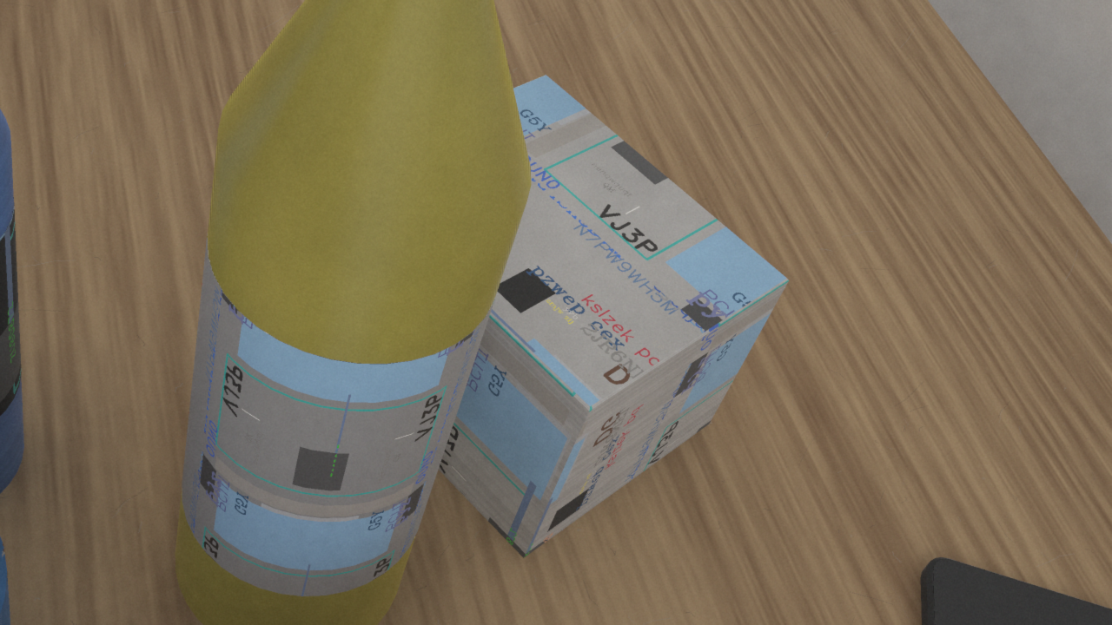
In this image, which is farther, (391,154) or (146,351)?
(146,351)

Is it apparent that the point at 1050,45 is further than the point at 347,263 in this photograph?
Yes

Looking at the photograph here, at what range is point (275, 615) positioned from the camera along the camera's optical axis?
1.342ft

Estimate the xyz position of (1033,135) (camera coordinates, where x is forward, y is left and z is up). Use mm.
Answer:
(871, -311, 115)

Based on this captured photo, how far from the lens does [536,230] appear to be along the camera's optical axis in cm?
46.6

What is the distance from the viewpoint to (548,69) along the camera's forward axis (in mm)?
682

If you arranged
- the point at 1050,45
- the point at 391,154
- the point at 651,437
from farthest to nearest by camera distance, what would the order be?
the point at 1050,45 → the point at 651,437 → the point at 391,154

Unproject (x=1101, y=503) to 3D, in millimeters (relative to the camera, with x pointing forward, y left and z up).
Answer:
(573, -234, -82)

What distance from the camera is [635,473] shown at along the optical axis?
20.16 inches

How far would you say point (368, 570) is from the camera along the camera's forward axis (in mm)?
404

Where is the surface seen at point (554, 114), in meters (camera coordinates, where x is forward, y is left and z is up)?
(0.513, 0.001, 0.076)

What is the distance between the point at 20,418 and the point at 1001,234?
481 millimetres

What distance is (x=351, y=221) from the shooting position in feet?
0.965

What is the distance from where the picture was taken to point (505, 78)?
30.3cm

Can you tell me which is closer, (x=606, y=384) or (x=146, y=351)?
(x=606, y=384)

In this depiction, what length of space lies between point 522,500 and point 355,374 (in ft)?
0.493

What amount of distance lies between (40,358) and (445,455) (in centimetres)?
15.0

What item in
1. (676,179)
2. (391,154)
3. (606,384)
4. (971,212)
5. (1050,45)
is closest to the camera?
(391,154)

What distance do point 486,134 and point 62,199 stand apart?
0.300 m

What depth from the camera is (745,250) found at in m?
0.488

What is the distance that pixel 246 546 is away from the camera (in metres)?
0.387

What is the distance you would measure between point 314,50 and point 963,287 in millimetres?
442

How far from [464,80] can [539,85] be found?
0.238 metres
